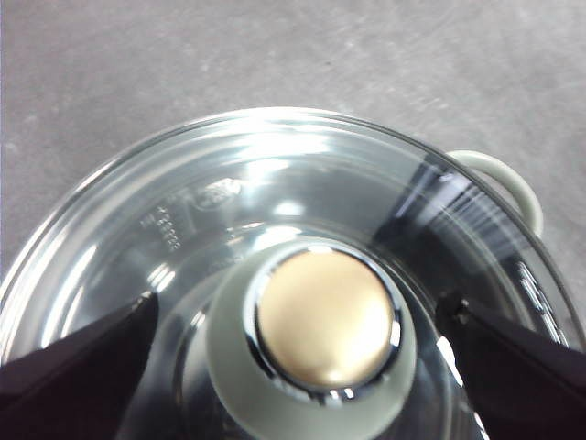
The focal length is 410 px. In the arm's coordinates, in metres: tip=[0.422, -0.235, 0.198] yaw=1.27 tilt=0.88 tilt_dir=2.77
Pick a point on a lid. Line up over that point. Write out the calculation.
Lid: at (211, 224)
Where the gripper would land: (299, 304)
Offset right in the image ≈ -0.042 m
Offset up in the image ≈ 0.069 m
Image right, in the arm's axes = (cos(yaw), sin(yaw)) = (cos(1.27), sin(1.27)) = (0.296, 0.955)
Image up, in the arm's axes = (-sin(yaw), cos(yaw)) = (-0.955, 0.296)
Move = offset right * image right + offset up * image up = -0.042 * (0.296, 0.955) + 0.069 * (-0.955, 0.296) = (-0.078, -0.020) m
Target = tip + move = (0.422, -0.235) + (-0.078, -0.020) = (0.344, -0.255) m
Distance to move = sqrt((-0.078)^2 + (-0.020)^2) = 0.081 m
Lined up before the move (within 0.02 m)? 0.081 >= 0.02, so no
